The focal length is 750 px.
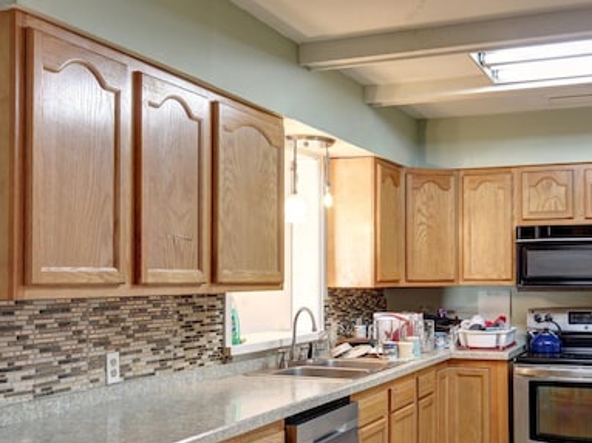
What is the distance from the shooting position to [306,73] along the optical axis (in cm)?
355

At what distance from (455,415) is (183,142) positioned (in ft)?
8.56

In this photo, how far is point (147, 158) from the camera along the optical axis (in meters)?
2.47

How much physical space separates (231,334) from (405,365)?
961 millimetres

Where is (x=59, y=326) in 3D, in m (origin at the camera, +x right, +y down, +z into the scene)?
(-0.78, 0.35, 2.51)

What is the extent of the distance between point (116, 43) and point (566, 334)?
354 centimetres

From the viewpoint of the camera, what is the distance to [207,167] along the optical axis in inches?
110

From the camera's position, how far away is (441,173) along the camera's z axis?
16.0ft

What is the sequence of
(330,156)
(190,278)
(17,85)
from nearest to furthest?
(17,85) < (190,278) < (330,156)

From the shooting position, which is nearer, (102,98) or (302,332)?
(102,98)

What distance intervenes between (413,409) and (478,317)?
3.57ft

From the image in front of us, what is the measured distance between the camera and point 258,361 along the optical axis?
11.9 feet

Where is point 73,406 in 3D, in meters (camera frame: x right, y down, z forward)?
(-0.73, 0.61, 2.51)

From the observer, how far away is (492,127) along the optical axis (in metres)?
4.84

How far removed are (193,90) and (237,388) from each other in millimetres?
1191

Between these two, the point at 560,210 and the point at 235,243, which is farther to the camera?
the point at 560,210

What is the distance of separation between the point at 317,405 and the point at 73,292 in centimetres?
108

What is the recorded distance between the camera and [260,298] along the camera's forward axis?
156 inches

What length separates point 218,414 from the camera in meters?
2.46

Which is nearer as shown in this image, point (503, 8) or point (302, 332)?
point (503, 8)

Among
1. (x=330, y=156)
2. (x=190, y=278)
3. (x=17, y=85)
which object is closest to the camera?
(x=17, y=85)

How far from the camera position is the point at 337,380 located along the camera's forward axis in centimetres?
321

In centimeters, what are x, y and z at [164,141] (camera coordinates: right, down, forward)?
(-44, -27, 256)
